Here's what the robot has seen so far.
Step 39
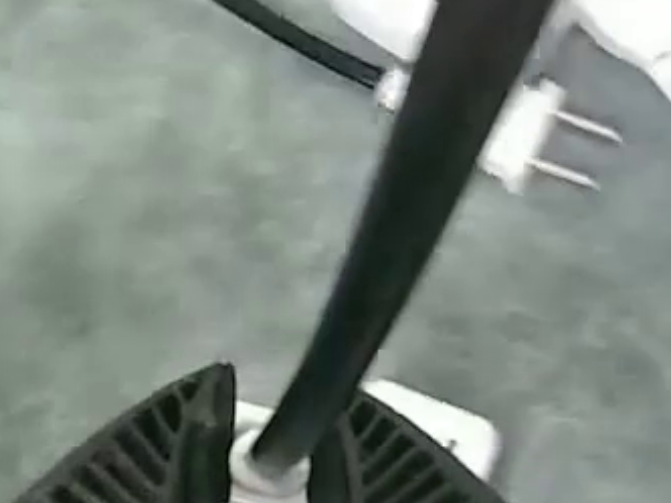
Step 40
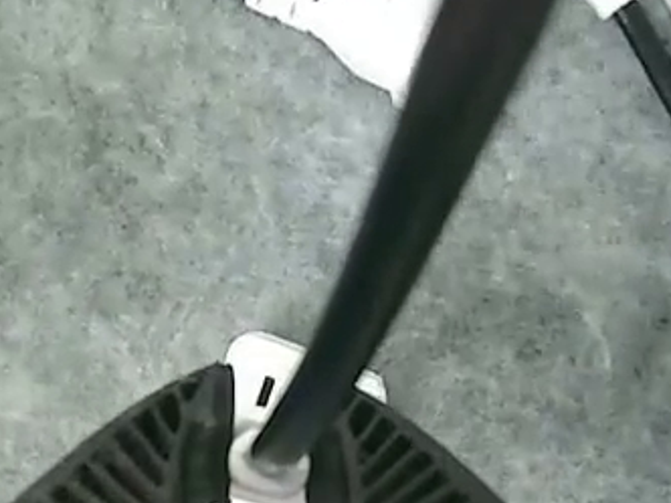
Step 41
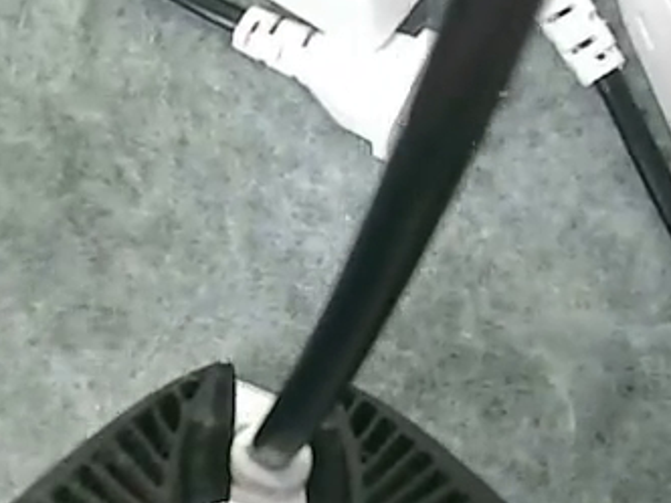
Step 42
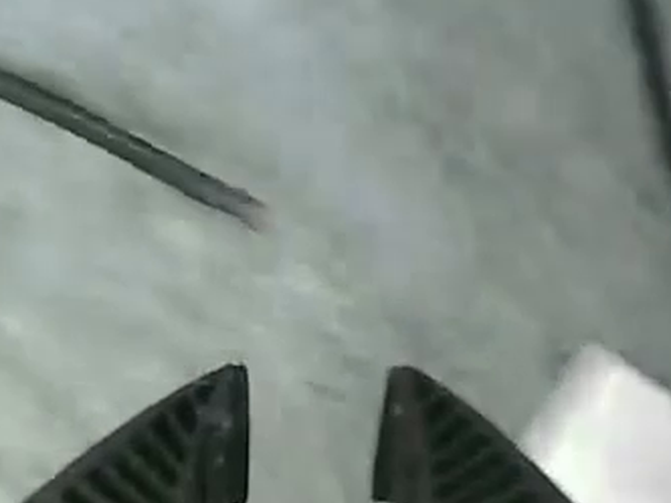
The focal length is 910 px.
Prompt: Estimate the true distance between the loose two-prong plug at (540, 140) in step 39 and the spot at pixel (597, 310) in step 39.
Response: Roughly 4.2 cm in a straight line.

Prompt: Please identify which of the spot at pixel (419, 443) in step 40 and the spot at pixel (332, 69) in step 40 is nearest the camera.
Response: The spot at pixel (419, 443) in step 40 is nearer the lens.

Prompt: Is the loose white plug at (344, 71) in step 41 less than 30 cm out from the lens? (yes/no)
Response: yes

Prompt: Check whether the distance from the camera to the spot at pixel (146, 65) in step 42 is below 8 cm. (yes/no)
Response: no

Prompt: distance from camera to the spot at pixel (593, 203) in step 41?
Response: 18.4 cm, roughly.

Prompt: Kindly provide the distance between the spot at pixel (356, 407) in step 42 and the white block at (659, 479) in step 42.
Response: Just about 6.7 cm.

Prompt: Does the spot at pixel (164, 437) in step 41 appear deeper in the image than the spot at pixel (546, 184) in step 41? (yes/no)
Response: no

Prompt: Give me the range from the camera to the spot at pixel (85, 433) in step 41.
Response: The spot at pixel (85, 433) in step 41 sits about 17.7 cm away.

